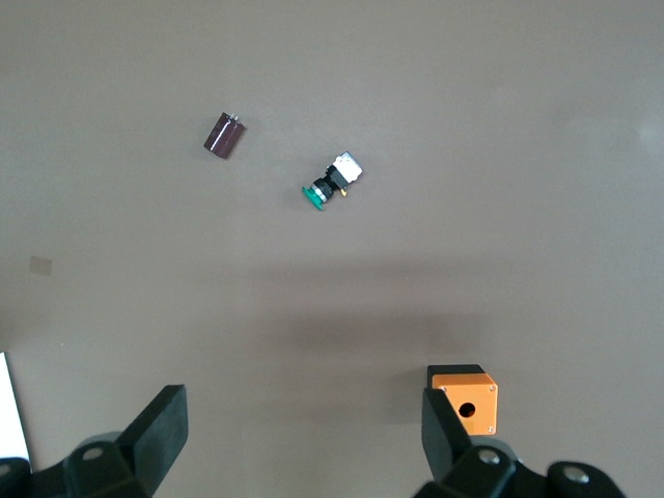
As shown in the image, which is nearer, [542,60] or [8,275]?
[542,60]

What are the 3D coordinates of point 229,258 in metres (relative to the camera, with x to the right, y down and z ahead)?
(-0.145, 0.011, 0.554)

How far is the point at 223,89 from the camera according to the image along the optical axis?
523 mm

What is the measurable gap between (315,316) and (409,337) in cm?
13.6

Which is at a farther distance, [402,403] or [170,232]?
[402,403]

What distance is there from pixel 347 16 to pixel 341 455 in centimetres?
61.4

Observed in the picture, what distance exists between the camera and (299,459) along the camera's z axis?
0.60 metres

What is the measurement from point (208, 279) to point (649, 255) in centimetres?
61.9

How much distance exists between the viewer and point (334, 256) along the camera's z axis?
1.820 ft

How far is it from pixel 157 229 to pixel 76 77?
0.22 meters

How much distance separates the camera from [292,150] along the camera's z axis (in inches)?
21.03

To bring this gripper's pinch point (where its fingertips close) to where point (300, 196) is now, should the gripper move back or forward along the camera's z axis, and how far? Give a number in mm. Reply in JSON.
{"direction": "forward", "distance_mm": 379}

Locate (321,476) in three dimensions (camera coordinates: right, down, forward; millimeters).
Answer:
(-20, 341, 602)

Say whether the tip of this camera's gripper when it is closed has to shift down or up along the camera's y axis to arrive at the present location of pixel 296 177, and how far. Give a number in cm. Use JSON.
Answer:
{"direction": "up", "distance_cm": 15.7}

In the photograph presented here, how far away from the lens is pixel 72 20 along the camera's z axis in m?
0.51

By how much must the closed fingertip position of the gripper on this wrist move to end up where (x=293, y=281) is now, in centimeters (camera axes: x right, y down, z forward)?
(-4.7, -1.7, 39.6)

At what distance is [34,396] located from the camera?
1.910ft

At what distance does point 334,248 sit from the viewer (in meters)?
0.55

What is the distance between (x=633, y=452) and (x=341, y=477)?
1.441 ft

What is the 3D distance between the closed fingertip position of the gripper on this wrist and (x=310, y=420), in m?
0.47

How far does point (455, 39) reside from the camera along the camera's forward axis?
515 mm

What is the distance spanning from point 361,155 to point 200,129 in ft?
0.71

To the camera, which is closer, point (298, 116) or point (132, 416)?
point (298, 116)

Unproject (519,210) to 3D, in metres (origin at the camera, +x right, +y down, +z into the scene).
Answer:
(0.252, -0.055, 0.547)

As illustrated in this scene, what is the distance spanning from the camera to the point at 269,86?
1.713 ft
